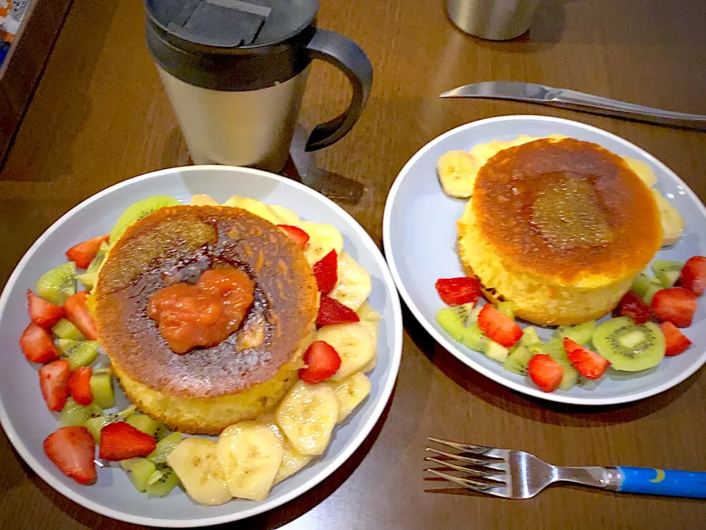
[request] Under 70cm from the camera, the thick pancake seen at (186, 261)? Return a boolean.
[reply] true
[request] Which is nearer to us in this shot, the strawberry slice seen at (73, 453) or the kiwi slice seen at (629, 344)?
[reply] the strawberry slice
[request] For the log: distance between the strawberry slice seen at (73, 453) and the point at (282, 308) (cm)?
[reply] 13.7cm
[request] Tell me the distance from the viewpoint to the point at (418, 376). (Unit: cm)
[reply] 48.8cm
